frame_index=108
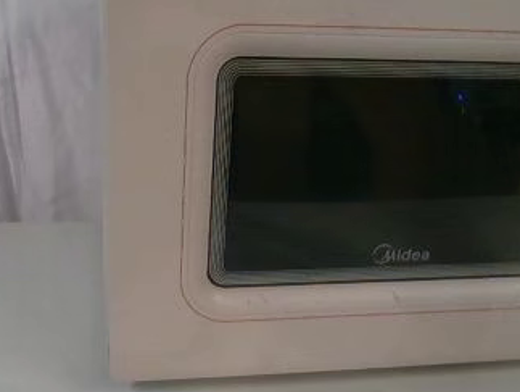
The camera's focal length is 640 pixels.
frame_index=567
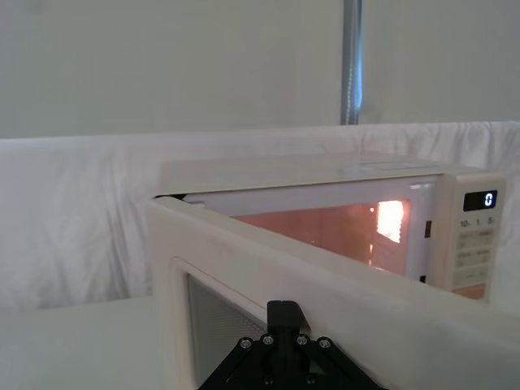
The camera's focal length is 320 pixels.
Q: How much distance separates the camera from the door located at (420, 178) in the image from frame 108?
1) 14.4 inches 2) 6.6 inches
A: 1
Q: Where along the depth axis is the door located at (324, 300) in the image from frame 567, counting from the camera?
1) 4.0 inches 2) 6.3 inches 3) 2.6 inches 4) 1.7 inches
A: 2
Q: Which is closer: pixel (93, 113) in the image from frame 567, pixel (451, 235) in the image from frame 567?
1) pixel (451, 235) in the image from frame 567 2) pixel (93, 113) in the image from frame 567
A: 1
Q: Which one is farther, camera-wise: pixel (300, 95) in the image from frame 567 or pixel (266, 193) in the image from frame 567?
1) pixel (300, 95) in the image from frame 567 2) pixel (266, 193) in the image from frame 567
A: 1
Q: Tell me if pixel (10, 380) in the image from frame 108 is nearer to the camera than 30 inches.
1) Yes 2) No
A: 1
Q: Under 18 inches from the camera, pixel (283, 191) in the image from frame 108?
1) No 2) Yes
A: 2
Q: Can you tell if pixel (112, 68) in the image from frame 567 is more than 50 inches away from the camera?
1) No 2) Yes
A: 1
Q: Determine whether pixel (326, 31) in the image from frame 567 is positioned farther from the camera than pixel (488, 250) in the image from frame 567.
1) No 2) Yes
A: 2
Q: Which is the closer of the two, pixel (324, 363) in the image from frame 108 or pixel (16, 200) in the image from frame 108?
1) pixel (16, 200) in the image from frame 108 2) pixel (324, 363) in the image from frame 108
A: 2
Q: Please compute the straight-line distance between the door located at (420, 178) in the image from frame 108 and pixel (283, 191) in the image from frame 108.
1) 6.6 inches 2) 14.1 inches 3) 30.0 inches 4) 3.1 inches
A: 4
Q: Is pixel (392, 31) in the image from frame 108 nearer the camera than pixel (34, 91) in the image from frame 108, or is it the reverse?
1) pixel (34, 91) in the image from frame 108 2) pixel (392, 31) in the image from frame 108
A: 2
